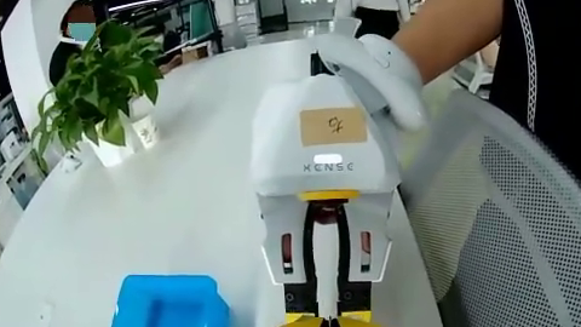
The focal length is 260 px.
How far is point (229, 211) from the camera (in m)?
0.339
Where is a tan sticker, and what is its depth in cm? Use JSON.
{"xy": [324, 125], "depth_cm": 9.5}
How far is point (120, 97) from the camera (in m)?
0.379
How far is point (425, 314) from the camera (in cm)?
22.4
